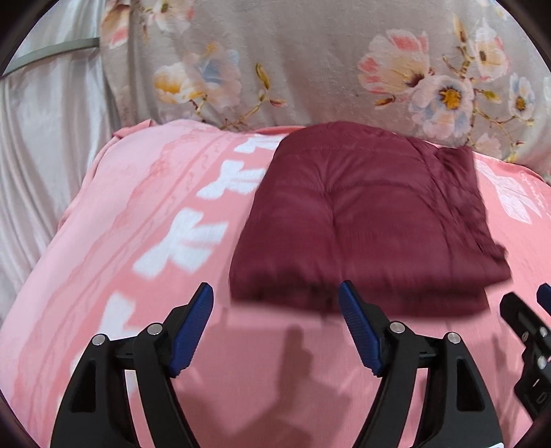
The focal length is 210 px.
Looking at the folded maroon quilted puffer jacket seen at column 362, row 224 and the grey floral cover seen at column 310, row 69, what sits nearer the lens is the folded maroon quilted puffer jacket.
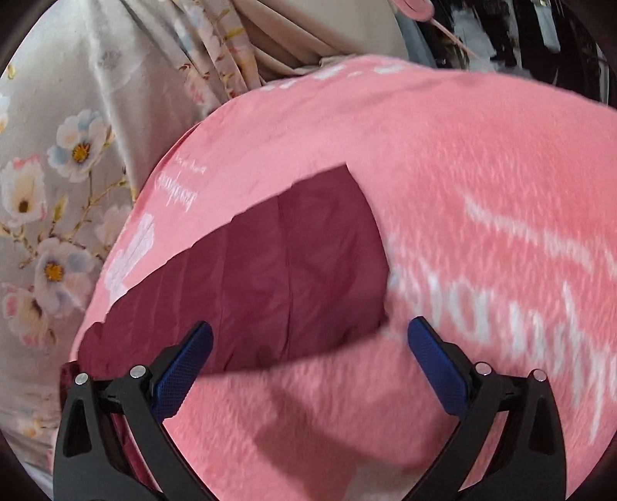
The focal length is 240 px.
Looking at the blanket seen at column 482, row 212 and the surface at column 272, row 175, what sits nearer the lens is the blanket seen at column 482, row 212.
